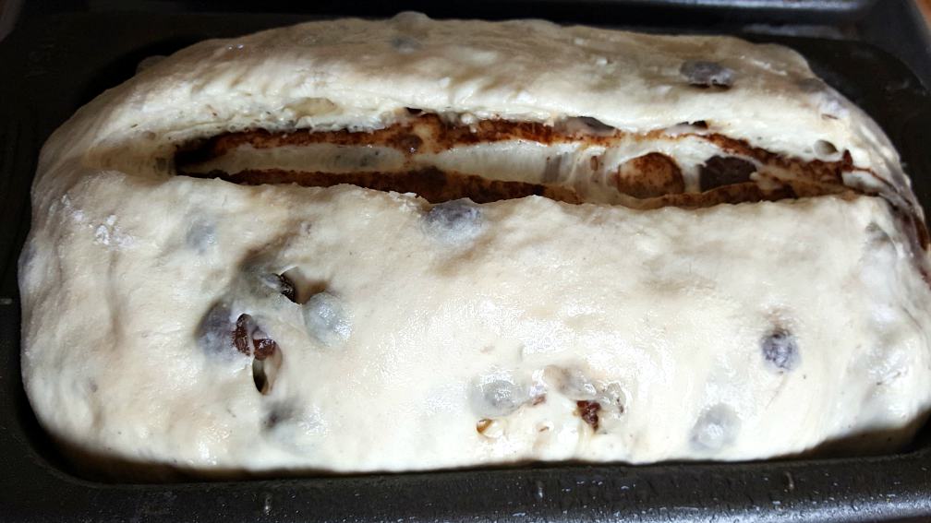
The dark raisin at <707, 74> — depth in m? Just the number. 0.274
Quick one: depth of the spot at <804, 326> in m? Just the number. 0.249
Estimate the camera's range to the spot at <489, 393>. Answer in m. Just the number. 0.242
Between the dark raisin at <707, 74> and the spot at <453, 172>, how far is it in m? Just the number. 0.069
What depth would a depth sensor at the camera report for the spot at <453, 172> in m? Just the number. 0.270
